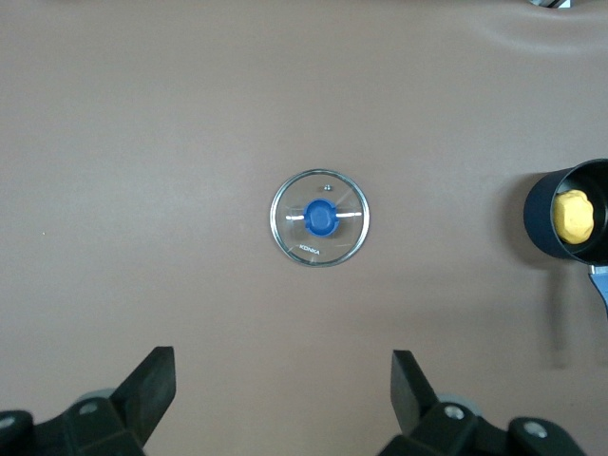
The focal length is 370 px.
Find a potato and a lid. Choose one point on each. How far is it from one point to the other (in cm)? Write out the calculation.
Potato: pixel (574, 216), depth ≈ 60.5 cm
Lid: pixel (320, 218), depth ≈ 60.2 cm
Gap across the image ≈ 42.1 cm
Depth gap = 60.5 - 60.2 = 0.3 cm
Distance = √(gap across the image² + depth gap²) = √(42.1² + 0.3²) = 42.1 cm
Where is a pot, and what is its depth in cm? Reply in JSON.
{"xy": [551, 223], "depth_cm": 59.0}
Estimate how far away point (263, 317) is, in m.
0.65
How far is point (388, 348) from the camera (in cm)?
65.5
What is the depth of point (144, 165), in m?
0.65
